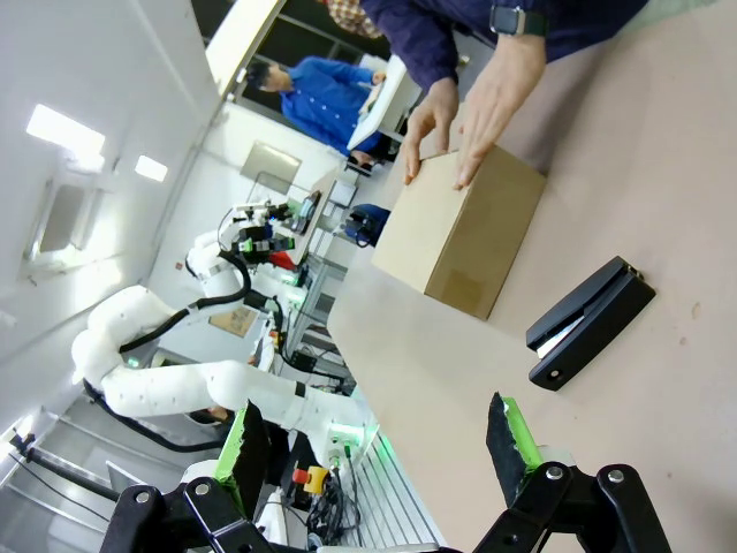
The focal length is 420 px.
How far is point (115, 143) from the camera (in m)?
2.90
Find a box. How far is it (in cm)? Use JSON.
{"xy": [461, 230], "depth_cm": 44.4}
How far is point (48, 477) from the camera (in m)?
2.66
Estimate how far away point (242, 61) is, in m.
5.44
